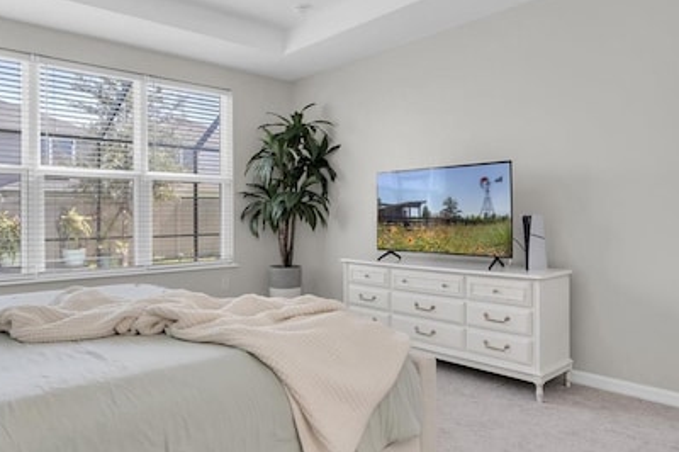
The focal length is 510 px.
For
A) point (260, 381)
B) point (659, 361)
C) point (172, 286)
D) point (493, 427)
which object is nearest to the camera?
point (260, 381)

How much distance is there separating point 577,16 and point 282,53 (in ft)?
7.71

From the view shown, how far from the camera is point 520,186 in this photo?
3903 millimetres

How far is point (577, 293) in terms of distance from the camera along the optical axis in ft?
11.9

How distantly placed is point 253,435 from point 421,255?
10.5 ft

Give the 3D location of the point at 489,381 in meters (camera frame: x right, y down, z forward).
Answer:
(0.99, 1.05, 3.61)

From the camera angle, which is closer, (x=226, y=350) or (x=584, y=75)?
(x=226, y=350)

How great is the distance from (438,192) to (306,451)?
281 cm

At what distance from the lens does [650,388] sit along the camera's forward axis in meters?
3.34

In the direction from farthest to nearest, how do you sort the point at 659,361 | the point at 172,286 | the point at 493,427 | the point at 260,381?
the point at 172,286
the point at 659,361
the point at 493,427
the point at 260,381

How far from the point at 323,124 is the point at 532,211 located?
2.26 meters

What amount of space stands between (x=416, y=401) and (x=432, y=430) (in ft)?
0.46

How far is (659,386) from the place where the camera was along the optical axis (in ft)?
10.9

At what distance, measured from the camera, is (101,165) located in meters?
4.14

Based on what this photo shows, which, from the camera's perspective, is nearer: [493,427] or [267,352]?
[267,352]

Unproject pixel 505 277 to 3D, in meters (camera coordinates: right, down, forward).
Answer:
(1.01, 0.32, 3.36)

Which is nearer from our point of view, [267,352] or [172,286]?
[267,352]

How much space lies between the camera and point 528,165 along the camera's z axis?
387 centimetres

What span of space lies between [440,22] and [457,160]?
3.55 ft

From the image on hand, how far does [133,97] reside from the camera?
14.2 ft

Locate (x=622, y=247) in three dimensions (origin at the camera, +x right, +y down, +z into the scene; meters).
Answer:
(1.74, 0.13, 3.46)

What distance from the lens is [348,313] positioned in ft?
6.33

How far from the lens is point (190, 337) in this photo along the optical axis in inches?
63.4
